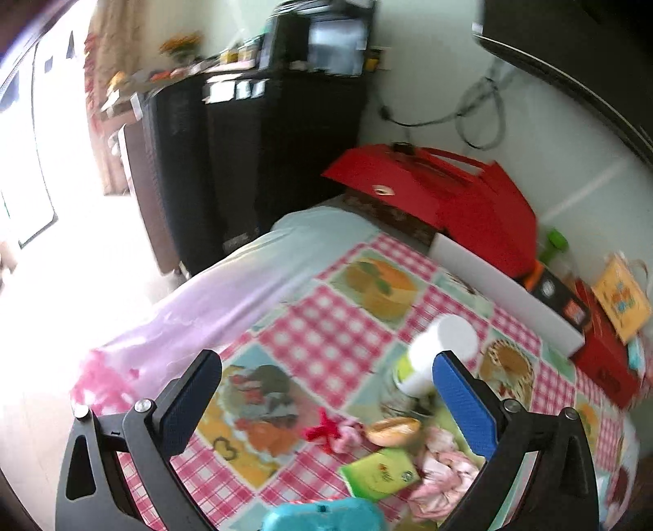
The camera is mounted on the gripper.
Q1. Give me the direct distance from the point at x=163, y=383 to the point at x=323, y=415.
A: 18 cm B: 12 cm C: 8 cm
A1. A

Q2. Depth to the point at x=394, y=83, please.
A: 31 cm B: 18 cm C: 56 cm
A2. C

Q3. Check which of the point at x=237, y=193 and the point at x=163, y=383 is farther from the camera.
A: the point at x=237, y=193 B: the point at x=163, y=383
A3. A

Q4. depth of the point at x=170, y=123
A: 10 cm B: 18 cm C: 34 cm
A4. C

Q5. Can you tell how far the point at x=397, y=421 is from the camera?
A: 12 cm B: 21 cm
A5. B

Q6. Which sits in front relative to the camera, the point at x=323, y=415 or the point at x=217, y=235?
A: the point at x=323, y=415 B: the point at x=217, y=235
A6. A

Q7. Distance between the point at x=237, y=193 and the point at x=217, y=235 please
A: 16 cm B: 28 cm C: 85 cm D: 49 cm
A7. A

Q8. How far apart, point to point, are the point at x=394, y=83 and the point at x=397, y=421?
A: 160 cm B: 42 cm C: 82 cm D: 21 cm
A8. C

